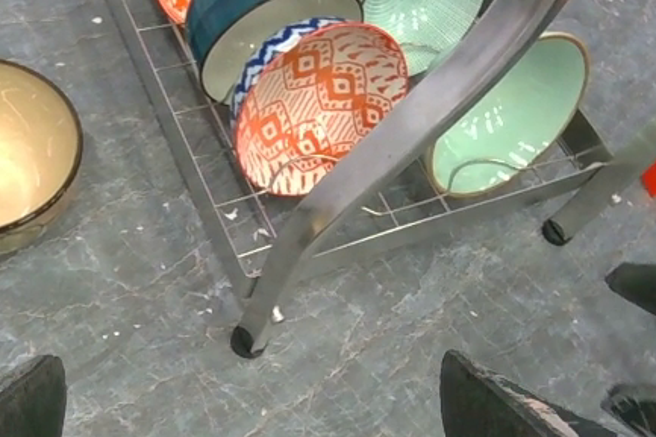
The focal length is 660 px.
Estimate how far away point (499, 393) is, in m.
0.113
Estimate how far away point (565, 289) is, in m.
0.485
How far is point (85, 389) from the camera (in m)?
0.391
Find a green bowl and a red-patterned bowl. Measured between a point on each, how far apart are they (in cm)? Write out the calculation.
Green bowl: pixel (505, 132), depth ≈ 45.3 cm
Red-patterned bowl: pixel (331, 87), depth ≈ 43.4 cm
Gap in the image plane ≈ 12.6 cm
Depth gap = 45.3 − 43.4 = 1.9 cm
Straight-line distance = √(gap in the image plane² + depth gap²) = √(12.6² + 1.9²) = 12.7 cm
